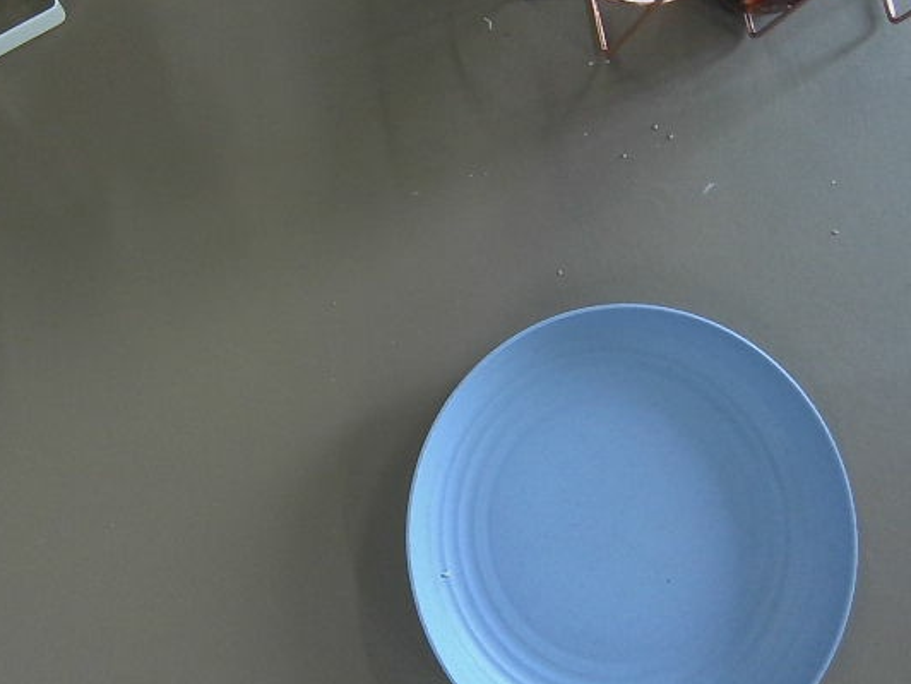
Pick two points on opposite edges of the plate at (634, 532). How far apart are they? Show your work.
Actual size ≈ 22.5 cm
Edges: (408, 515), (853, 515)
Size in the image = 853 − 408 = 445 px
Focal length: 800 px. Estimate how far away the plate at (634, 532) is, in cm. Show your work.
Depth = focal length × actual size ÷ size in the image = 800 × 22.5 ÷ 445 = 40.4 cm
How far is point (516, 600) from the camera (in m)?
0.40
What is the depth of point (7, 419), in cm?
38.7
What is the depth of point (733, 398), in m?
0.41
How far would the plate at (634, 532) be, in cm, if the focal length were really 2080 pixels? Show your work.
Depth = focal length × actual size ÷ size in the image = 2080 × 22.5 ÷ 445 = 105.2 cm
